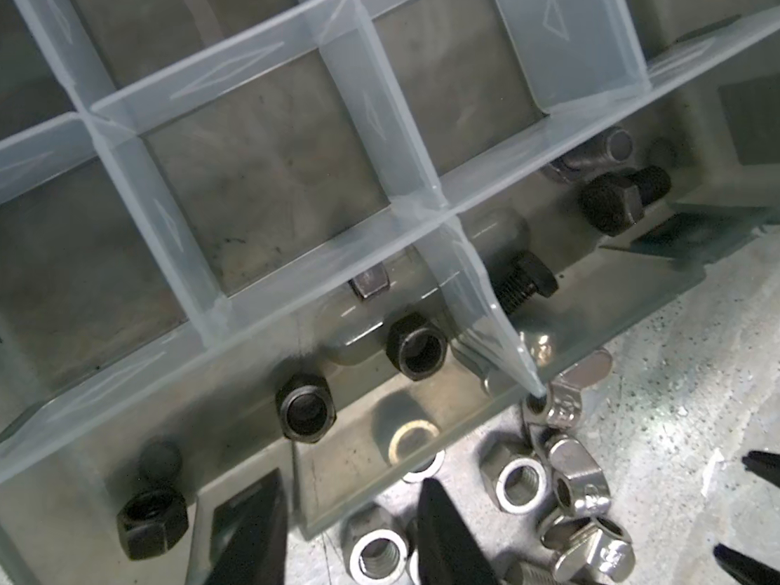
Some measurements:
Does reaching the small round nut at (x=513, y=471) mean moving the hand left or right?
Right
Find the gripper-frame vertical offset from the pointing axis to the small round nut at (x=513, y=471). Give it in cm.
Down 8.8cm
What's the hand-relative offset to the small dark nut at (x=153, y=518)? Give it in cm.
Left 6.6cm, down 6.6cm, forward 4.2cm
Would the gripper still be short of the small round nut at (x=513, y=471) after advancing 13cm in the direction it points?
No
